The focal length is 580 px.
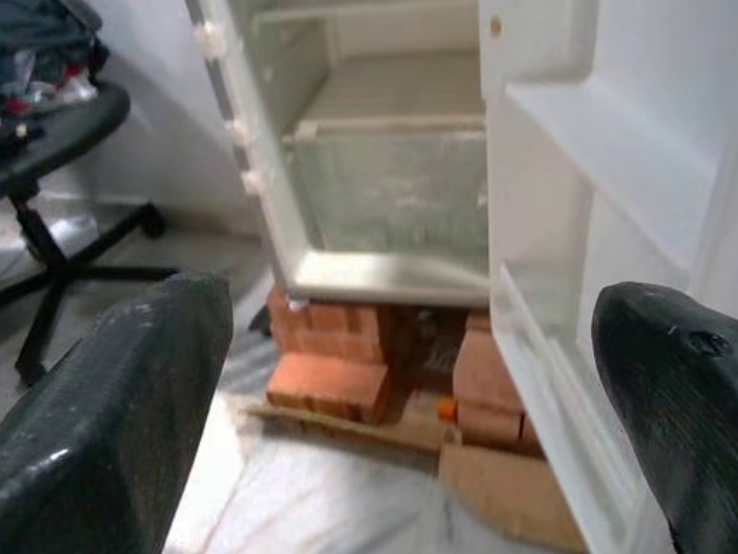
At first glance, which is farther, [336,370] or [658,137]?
[336,370]

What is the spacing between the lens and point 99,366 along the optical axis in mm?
65

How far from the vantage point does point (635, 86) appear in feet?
1.393

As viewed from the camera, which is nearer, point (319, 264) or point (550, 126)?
point (550, 126)

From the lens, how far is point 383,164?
2.818ft

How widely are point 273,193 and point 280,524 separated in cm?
49.9

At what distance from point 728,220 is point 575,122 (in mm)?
241

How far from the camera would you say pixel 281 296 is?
38.76 inches

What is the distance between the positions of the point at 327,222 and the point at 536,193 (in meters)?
0.435

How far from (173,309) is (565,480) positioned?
0.572 m

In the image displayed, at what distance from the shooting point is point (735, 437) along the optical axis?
0.063 metres

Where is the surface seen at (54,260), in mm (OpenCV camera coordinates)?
(-717, -37, 1325)

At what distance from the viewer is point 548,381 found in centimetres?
64.3

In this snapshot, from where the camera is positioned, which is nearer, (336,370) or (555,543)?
(555,543)

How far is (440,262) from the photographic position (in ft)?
3.024

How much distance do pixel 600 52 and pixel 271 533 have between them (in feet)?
2.536

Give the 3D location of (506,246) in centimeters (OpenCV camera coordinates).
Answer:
(15.2, -3.4, 64.5)

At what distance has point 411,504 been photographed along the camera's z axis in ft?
2.868

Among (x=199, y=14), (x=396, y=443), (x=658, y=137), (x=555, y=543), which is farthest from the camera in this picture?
(x=396, y=443)

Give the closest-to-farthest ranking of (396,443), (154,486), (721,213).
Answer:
1. (154,486)
2. (721,213)
3. (396,443)

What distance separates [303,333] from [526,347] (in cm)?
44.6

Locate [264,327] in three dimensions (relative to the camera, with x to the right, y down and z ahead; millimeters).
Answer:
(-217, 106, 1213)

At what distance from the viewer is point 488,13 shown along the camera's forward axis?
1.614 ft
